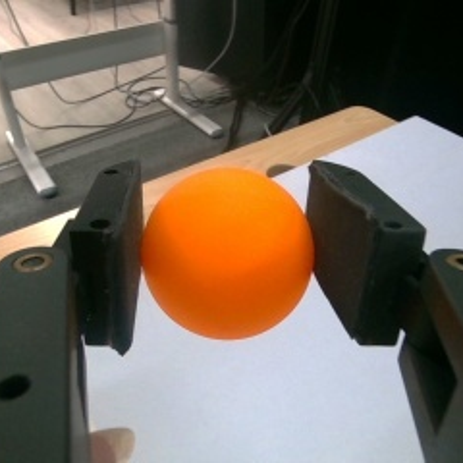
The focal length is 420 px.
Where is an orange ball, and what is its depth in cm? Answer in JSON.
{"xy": [226, 253], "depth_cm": 10.0}
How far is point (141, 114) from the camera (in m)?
2.076
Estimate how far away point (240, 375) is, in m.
0.317
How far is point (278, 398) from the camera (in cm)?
30.3
